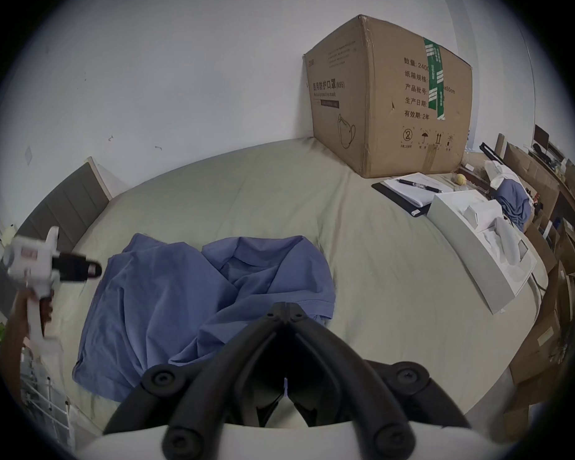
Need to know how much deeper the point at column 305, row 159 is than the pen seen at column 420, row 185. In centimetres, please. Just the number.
24.3
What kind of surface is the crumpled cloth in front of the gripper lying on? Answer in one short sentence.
It is lying on a broad, pale beige-green surface.
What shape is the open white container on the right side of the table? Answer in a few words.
Long and rectangular
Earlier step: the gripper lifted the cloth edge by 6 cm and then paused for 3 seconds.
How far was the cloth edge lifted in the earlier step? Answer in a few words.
6 cm
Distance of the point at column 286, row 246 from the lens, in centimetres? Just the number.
30.4
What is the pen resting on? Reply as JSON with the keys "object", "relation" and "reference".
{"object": "pen", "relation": "on", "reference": "white paper"}
